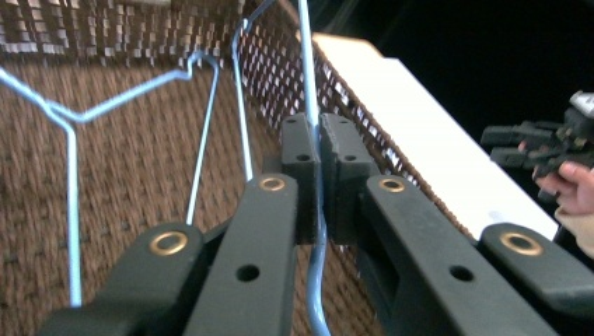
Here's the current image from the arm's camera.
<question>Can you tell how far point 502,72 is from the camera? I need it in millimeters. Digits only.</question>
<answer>1115</answer>
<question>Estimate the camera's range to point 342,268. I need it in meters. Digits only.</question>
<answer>0.283</answer>
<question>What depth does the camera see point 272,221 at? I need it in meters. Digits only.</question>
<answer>0.065</answer>
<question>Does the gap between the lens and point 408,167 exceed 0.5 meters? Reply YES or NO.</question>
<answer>NO</answer>
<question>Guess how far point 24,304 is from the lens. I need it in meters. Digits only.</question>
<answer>0.165</answer>
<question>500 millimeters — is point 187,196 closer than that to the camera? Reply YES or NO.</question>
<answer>YES</answer>
